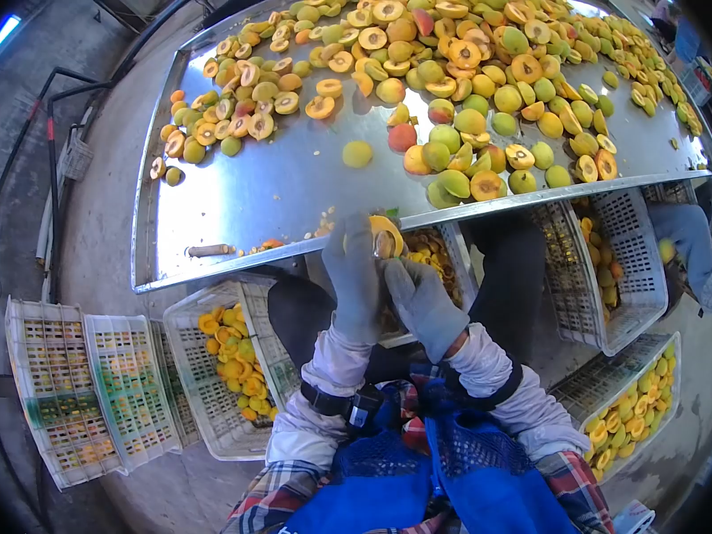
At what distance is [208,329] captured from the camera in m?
0.852

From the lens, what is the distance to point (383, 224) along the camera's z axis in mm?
287

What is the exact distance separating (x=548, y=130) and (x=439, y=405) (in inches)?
22.81

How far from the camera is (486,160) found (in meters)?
0.406

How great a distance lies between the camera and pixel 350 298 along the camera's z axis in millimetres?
287

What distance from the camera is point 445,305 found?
0.281 metres

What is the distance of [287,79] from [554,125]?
2.037 feet

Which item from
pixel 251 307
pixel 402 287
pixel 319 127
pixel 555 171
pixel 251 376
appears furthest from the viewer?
pixel 251 376

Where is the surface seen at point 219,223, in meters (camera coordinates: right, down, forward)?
(-0.313, -0.101, 0.567)

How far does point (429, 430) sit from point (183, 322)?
0.880m

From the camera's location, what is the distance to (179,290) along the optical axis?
1.018m

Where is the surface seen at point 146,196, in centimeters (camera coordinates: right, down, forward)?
(-63.0, -20.9, 62.1)

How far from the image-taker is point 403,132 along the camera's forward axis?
474mm

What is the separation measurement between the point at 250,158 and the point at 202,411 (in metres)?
0.758

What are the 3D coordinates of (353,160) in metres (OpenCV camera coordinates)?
(-0.005, -0.205, 0.500)

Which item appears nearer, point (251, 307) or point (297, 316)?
point (297, 316)

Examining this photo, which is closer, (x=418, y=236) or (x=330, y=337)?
(x=330, y=337)

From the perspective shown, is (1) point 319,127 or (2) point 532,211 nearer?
(1) point 319,127

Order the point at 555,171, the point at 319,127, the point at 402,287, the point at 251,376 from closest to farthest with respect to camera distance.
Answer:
the point at 402,287, the point at 555,171, the point at 319,127, the point at 251,376

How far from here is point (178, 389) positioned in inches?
30.05

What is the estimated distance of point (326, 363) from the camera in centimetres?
30.0

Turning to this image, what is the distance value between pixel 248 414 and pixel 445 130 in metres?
1.043

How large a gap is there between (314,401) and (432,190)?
1.254 feet
